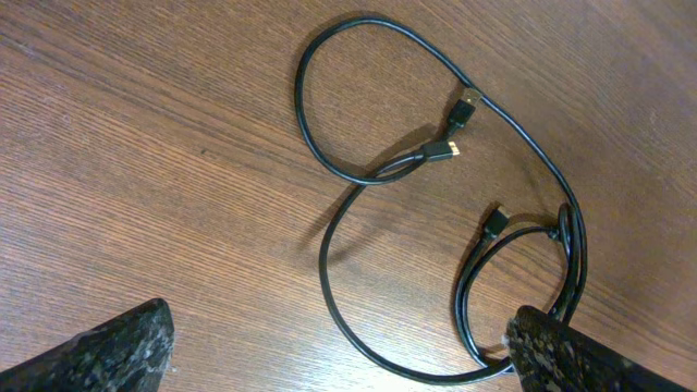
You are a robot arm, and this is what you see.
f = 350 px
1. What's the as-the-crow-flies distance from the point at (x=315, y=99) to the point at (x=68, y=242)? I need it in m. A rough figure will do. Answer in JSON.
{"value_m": 0.17}
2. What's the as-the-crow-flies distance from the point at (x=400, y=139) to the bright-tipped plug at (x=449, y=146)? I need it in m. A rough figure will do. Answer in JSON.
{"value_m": 0.04}
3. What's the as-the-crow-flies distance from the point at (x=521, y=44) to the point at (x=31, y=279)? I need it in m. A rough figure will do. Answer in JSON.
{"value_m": 0.40}
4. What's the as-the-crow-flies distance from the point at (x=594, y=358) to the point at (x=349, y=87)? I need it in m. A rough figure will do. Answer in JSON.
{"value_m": 0.22}
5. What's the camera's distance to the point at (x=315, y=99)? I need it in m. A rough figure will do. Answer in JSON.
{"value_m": 0.25}
